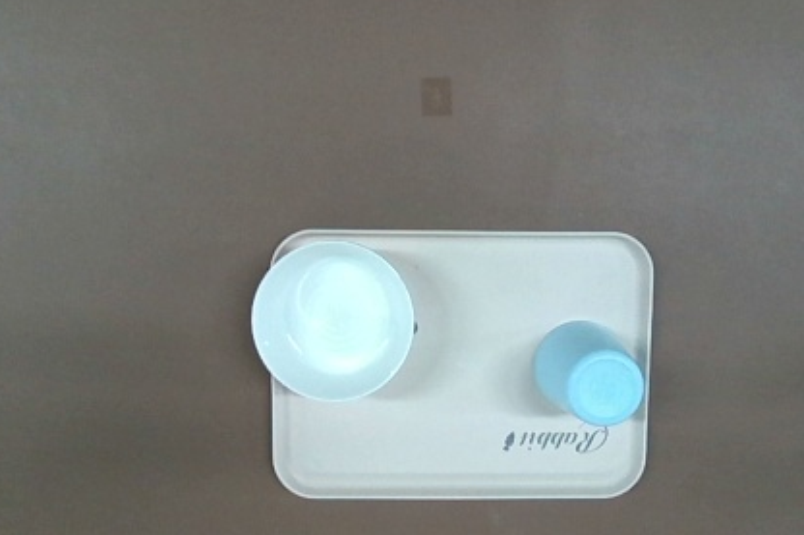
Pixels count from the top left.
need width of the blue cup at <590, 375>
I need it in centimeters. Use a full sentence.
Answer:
The true width of the blue cup at <590, 375> is 6.4 cm.
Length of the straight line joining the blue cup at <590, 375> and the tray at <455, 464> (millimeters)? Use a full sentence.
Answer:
In the real scene, the blue cup at <590, 375> and the tray at <455, 464> are separated by 154 mm, point to point.
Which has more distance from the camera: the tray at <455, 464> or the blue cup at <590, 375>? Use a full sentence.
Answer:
Of the blue cup at <590, 375> and the tray at <455, 464>, the camera is farther from the tray.
